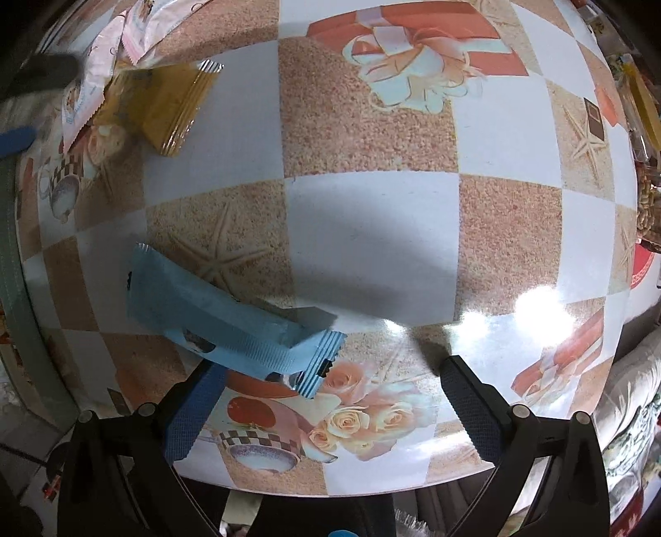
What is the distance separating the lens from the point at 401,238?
9.5cm

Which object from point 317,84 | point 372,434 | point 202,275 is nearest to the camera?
point 317,84

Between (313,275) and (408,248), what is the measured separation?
39 millimetres

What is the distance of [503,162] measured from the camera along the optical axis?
0.084 meters

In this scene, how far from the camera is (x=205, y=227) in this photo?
0.308 feet

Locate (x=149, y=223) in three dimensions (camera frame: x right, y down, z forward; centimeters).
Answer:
(-8.4, -2.7, 9.3)

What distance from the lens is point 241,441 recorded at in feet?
0.432

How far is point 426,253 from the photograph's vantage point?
9.7 centimetres

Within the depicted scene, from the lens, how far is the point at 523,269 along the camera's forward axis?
0.099m

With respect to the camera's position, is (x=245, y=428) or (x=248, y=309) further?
(x=245, y=428)

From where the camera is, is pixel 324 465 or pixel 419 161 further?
pixel 324 465

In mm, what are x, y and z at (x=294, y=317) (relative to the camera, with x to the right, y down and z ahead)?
(-16, 15, 106)

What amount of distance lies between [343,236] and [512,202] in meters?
0.078

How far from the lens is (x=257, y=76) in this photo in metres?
0.074

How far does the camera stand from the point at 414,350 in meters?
0.111

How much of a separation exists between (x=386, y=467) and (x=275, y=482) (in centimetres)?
8.5

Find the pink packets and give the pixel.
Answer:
[103, 62]

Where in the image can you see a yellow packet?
(174,107)

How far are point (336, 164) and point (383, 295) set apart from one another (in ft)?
0.179
